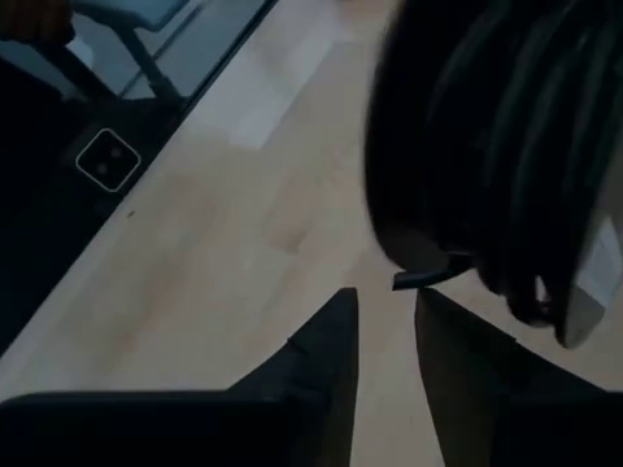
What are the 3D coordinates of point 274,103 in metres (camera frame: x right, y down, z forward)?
(-0.031, -0.114, 0.374)

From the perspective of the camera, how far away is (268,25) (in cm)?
45.5

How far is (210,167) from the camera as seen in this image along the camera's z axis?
361 millimetres

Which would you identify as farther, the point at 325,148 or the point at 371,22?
the point at 371,22

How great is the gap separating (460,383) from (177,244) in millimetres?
284

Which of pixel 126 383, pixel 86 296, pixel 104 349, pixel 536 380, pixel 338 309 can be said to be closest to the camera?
pixel 536 380

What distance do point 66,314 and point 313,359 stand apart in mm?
328

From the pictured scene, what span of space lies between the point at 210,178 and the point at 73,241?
0.443ft

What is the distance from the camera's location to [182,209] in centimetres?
34.7

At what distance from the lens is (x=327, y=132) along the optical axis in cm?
32.5

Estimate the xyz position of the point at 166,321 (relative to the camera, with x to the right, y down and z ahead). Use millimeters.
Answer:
(-95, 58, 290)

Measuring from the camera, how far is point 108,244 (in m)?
0.361

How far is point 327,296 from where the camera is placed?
0.818 feet

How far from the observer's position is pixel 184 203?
0.350 m

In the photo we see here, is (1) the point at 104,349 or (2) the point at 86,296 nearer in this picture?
(1) the point at 104,349

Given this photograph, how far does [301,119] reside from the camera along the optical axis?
34.7 centimetres

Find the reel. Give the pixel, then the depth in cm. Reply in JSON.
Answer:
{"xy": [539, 156], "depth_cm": 5.8}
